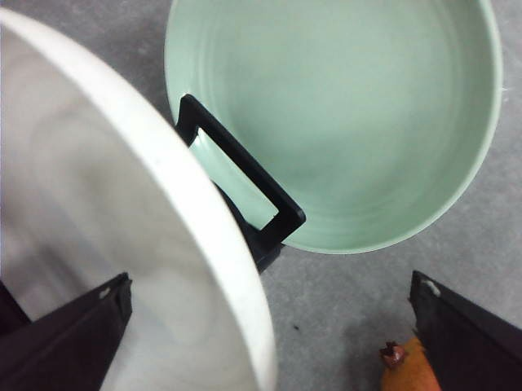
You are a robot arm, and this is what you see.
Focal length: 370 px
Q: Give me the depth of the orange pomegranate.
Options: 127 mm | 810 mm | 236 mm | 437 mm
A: 236 mm
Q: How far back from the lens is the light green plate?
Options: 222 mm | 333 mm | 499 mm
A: 222 mm
